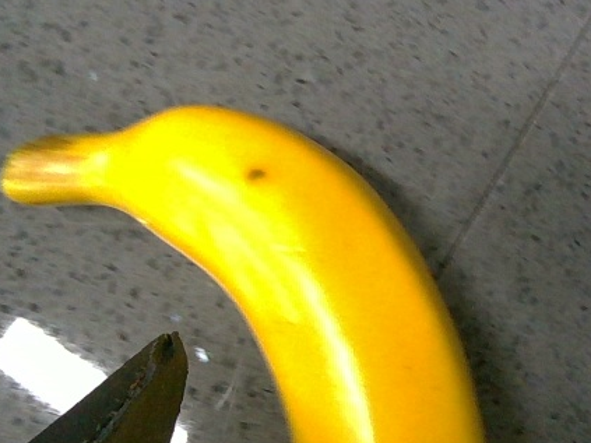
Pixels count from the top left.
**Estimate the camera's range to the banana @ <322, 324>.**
0.104m

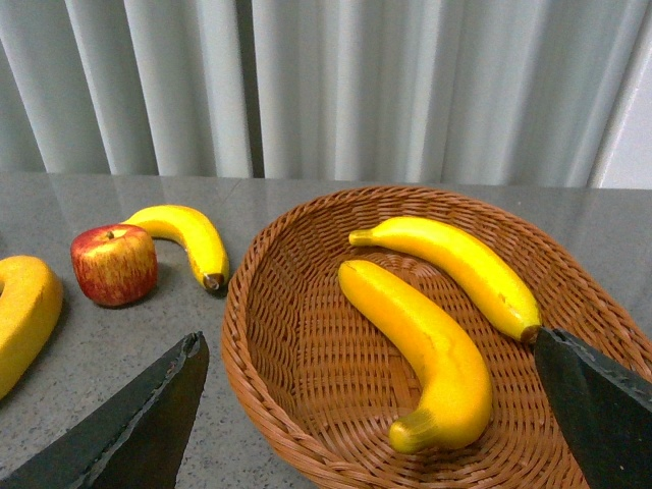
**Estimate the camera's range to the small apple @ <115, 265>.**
0.336m

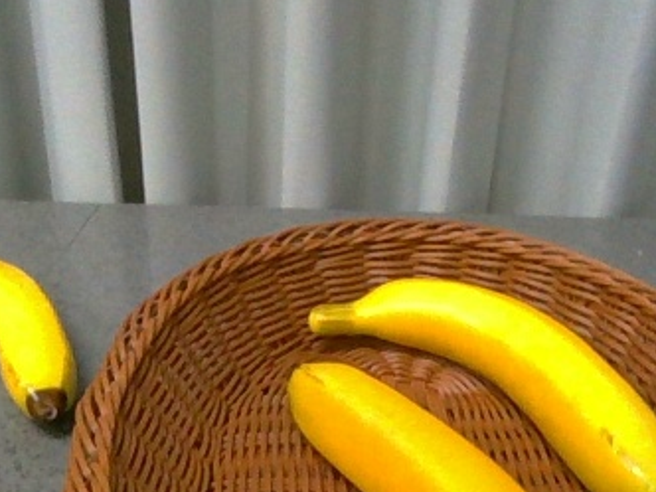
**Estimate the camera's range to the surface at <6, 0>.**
0.620m

